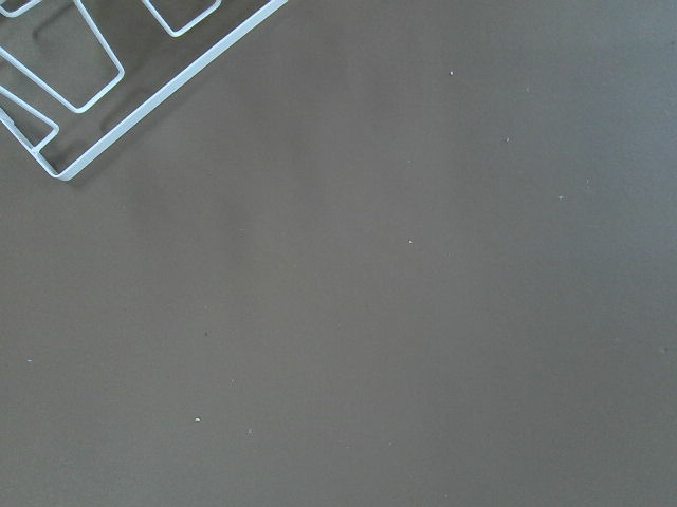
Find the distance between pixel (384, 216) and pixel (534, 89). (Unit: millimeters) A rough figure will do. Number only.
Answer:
154
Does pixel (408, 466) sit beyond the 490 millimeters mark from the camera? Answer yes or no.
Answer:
No
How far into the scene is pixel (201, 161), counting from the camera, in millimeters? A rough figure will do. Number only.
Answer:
363
